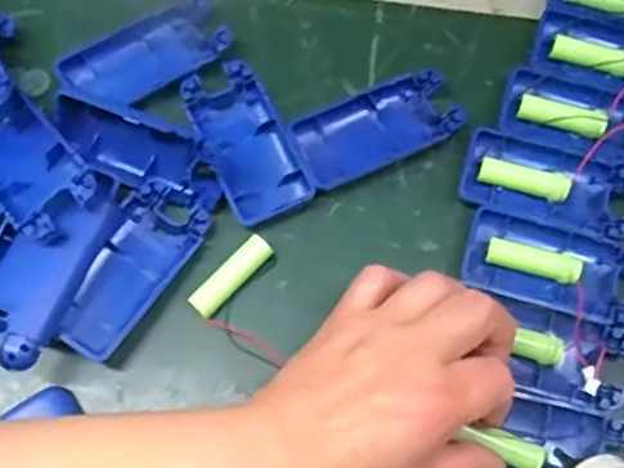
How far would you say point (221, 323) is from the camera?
0.377 metres

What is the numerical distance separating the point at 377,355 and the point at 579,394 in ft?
0.404

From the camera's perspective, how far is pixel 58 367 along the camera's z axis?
0.381 metres

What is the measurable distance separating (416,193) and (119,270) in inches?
6.57

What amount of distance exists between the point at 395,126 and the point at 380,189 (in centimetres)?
3.9

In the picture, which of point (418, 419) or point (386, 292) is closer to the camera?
point (418, 419)

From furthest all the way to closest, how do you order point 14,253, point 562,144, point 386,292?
point 562,144 > point 14,253 > point 386,292

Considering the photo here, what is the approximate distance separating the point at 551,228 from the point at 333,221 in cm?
11.9

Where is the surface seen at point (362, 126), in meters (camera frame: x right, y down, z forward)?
(0.029, -0.062, 0.413)

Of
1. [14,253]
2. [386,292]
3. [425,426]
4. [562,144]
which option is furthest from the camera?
[562,144]

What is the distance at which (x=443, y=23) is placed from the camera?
44.4cm

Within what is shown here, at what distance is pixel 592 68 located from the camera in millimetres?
422

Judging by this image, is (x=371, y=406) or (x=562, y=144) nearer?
(x=371, y=406)

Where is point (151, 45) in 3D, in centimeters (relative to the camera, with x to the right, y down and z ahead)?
(-9.4, -11.1, 42.6)

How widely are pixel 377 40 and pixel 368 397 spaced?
23.7 centimetres

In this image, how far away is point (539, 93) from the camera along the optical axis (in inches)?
16.25

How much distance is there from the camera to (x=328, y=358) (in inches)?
12.31

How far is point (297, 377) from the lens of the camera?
31.2 cm

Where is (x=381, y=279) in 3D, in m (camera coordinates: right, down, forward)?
(0.032, 0.021, 0.330)

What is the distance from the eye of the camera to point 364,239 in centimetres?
39.7

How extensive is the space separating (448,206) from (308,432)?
0.548ft

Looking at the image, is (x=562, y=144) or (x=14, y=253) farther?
(x=562, y=144)

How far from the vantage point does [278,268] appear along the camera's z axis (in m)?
0.390
